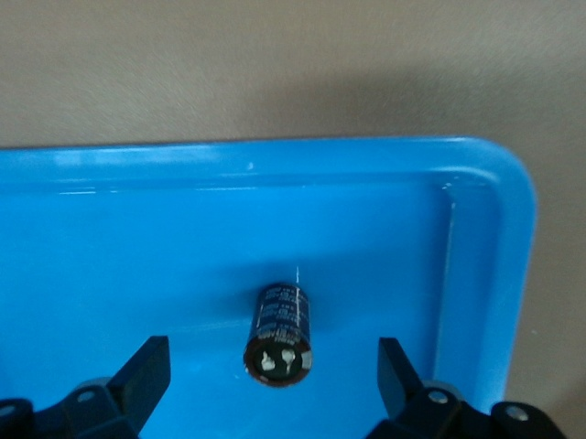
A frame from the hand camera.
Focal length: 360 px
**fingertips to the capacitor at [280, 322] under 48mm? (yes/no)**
Yes

